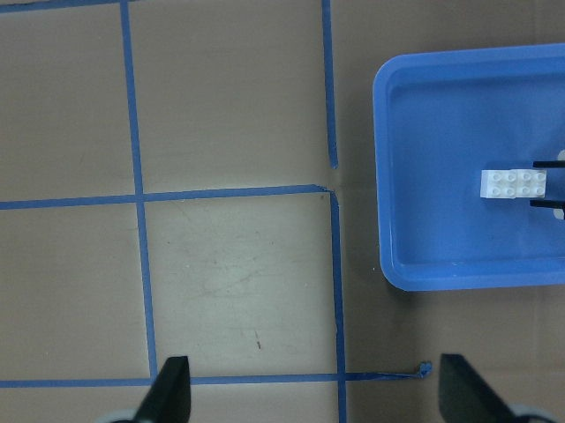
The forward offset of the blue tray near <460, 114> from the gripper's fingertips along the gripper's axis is 0.336 meters.
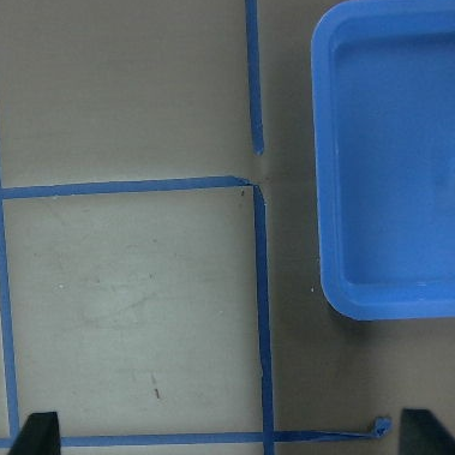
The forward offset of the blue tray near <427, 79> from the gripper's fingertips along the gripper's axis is 0.339 meters.
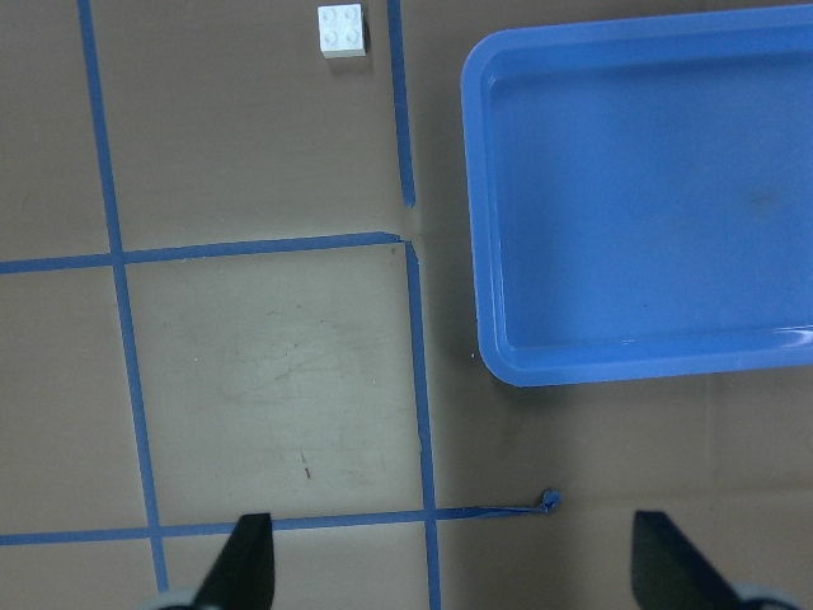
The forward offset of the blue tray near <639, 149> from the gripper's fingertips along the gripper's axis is 0.320 meters.
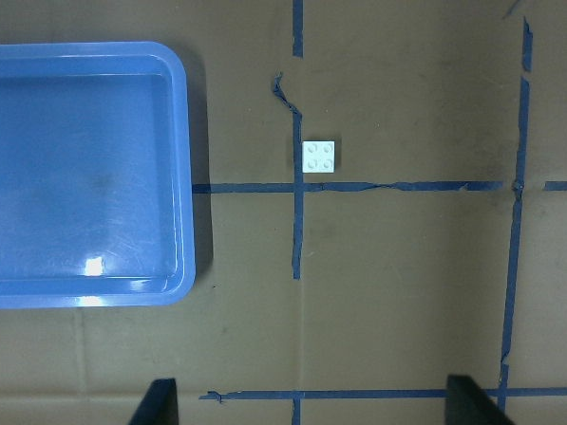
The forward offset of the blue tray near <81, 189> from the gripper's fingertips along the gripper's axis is 0.322 meters.
